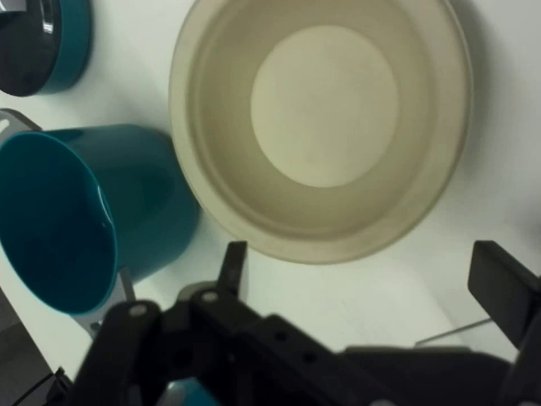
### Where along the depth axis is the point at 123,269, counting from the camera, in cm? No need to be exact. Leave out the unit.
23

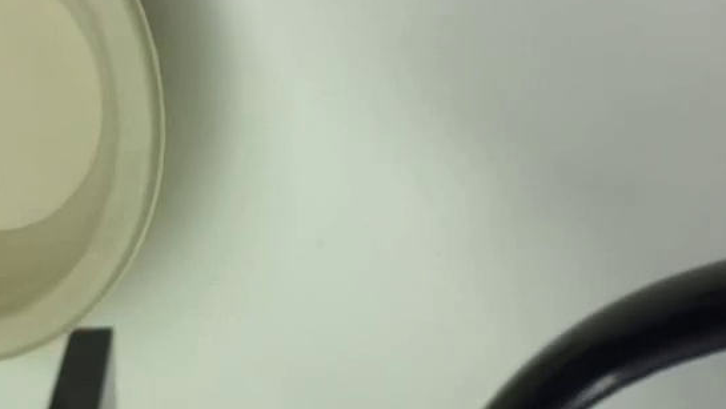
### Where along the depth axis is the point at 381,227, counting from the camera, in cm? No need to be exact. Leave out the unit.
29

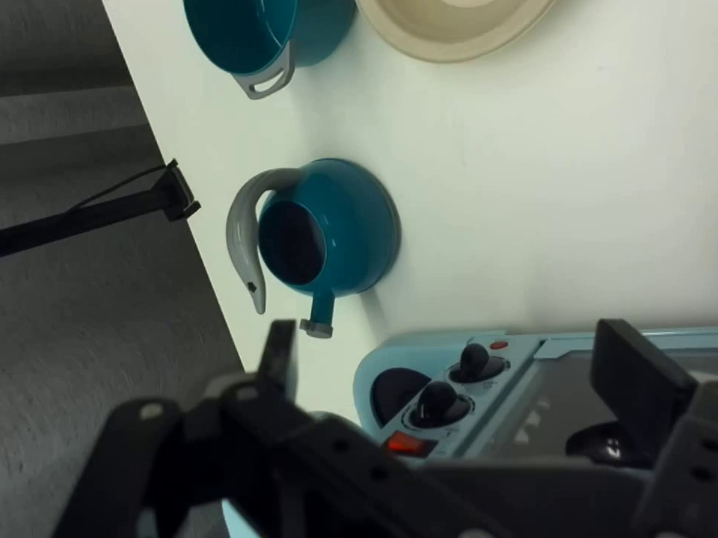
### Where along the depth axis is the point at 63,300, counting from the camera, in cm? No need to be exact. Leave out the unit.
78

